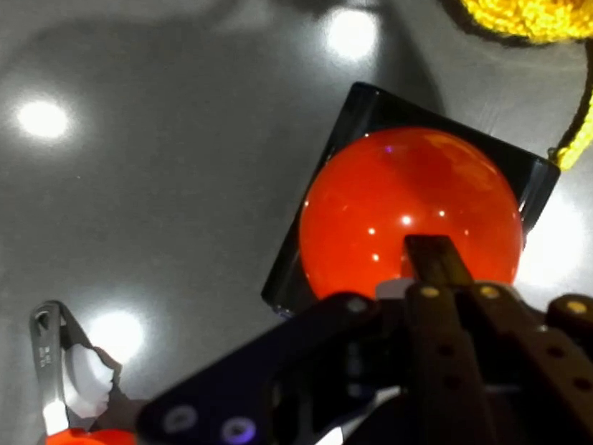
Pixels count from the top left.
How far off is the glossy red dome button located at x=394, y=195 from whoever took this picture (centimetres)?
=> 19 centimetres
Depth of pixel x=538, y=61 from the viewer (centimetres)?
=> 28 centimetres
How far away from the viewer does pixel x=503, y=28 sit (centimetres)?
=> 26 centimetres
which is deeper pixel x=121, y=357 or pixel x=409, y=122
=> pixel x=121, y=357
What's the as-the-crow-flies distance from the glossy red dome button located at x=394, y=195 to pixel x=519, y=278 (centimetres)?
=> 14 centimetres
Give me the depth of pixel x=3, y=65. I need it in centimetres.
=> 33 centimetres
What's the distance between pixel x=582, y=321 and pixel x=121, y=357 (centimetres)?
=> 29 centimetres
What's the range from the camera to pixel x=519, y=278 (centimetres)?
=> 29 centimetres
